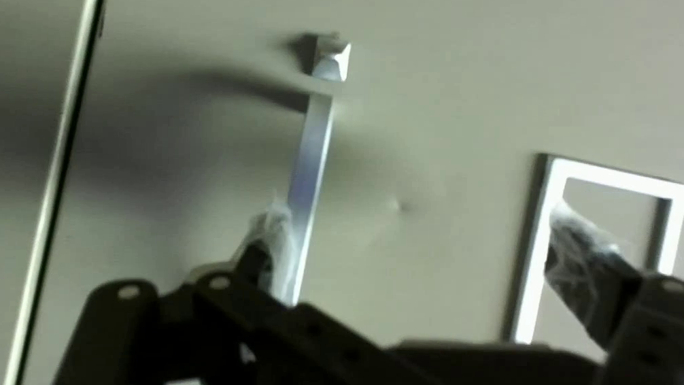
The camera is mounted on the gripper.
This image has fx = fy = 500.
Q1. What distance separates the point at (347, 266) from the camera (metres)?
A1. The depth is 0.206 metres.

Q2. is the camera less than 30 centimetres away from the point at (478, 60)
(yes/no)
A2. Yes

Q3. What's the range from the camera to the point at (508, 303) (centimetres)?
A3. Maybe 21.0 centimetres.

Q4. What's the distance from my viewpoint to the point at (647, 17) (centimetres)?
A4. 21.3 centimetres.

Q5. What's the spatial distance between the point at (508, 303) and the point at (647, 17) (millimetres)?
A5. Roughly 131 millimetres.

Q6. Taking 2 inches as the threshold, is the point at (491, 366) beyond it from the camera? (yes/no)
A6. Yes

